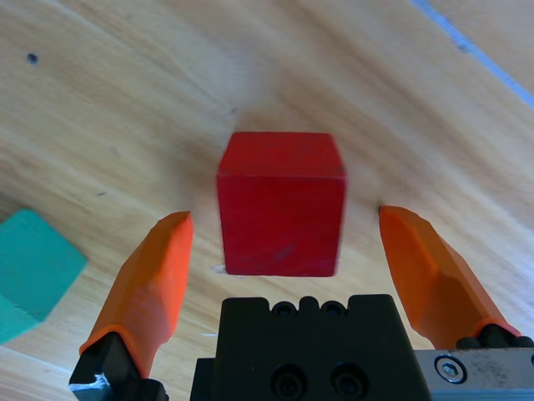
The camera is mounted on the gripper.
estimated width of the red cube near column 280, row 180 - 0.038 m.
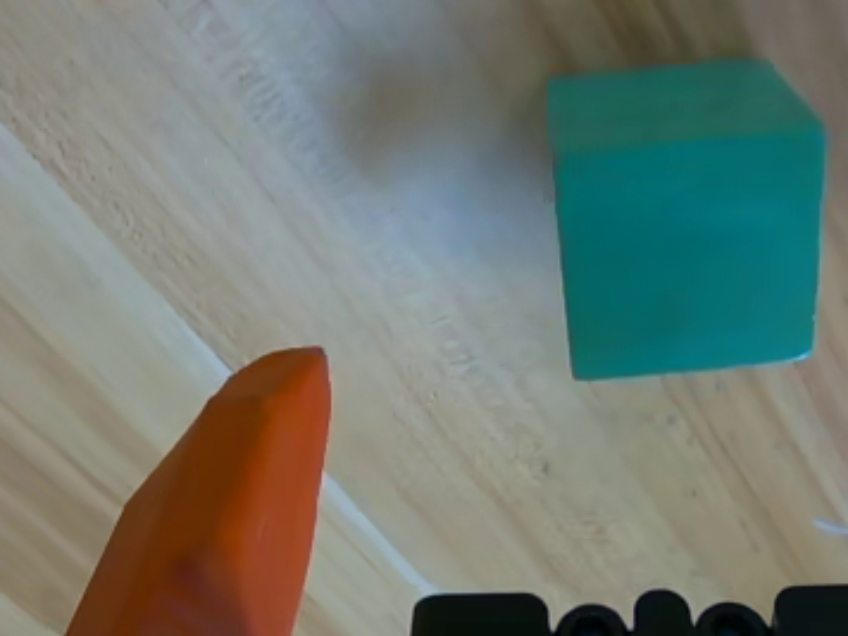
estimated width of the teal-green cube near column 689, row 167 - 0.039 m.
